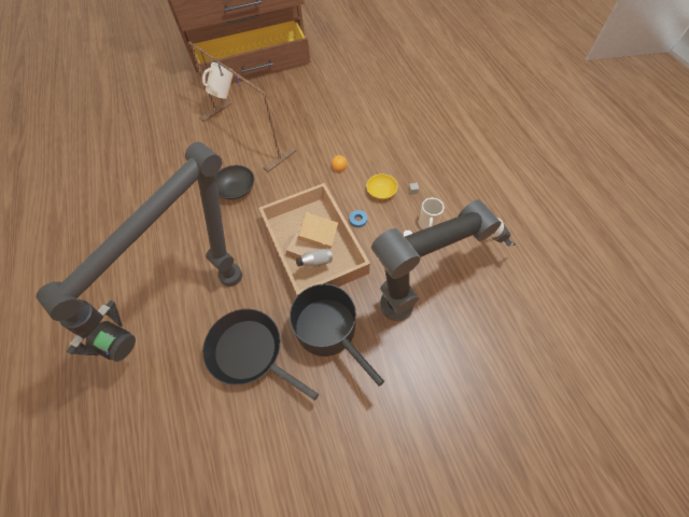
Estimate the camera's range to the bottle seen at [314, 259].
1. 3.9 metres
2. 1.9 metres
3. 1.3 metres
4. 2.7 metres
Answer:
3
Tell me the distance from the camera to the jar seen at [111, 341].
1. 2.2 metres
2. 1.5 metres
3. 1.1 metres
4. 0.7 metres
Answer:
3
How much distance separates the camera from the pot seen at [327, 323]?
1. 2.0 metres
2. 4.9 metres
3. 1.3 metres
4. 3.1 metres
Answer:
3
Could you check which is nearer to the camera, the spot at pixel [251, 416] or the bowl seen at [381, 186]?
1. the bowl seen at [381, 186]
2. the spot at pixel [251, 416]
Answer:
2
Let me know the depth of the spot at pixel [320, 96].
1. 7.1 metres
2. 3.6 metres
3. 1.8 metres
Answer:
3
